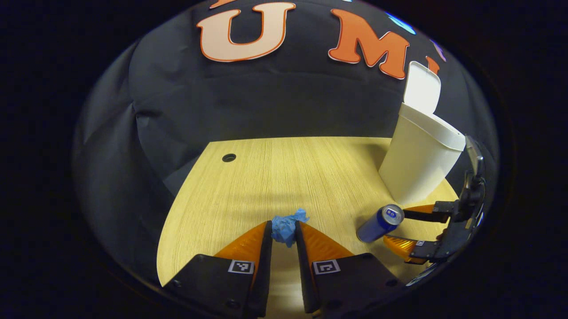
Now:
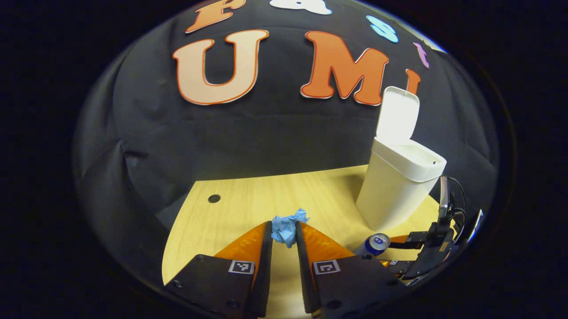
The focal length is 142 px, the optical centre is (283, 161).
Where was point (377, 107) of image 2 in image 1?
[401, 81]
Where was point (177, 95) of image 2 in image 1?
[198, 55]
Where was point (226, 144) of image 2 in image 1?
[247, 100]
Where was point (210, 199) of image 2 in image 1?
[224, 159]
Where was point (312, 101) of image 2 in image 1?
[339, 65]
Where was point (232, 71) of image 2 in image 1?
[259, 33]
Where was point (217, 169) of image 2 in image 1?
[234, 129]
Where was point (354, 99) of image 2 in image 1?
[380, 69]
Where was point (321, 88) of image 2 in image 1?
[348, 54]
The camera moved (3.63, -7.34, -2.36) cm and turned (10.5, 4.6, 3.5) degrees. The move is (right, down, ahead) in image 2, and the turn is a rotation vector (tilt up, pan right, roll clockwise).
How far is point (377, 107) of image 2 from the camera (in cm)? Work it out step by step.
Match in image 1: (401, 81)
Lens distortion: too large to triangulate
Estimated depth ≈ 48.0 cm
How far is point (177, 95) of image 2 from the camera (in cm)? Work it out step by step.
Match in image 1: (198, 55)
Lens distortion: too large to triangulate
Estimated depth ≈ 32.5 cm
